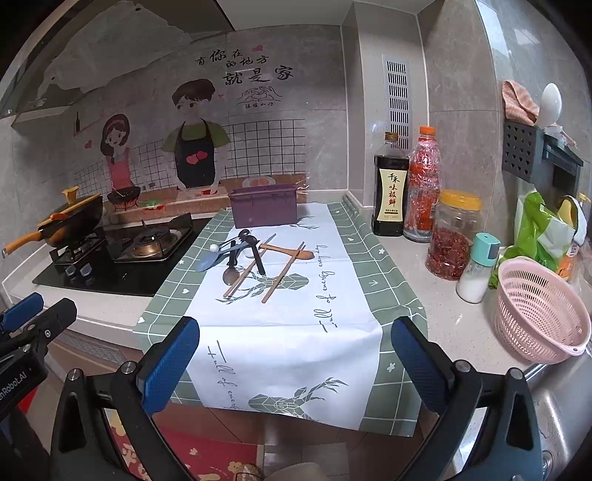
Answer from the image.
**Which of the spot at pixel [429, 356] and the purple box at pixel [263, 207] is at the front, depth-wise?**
the spot at pixel [429, 356]

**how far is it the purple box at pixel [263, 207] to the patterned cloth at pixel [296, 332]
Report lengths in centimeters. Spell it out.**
forty-two centimetres

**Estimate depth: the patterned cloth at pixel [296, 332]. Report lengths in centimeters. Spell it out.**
twenty-nine centimetres

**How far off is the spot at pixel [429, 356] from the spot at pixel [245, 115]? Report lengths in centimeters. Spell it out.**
eighty centimetres

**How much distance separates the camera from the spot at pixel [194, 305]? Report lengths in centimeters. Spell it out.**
thirty-six centimetres

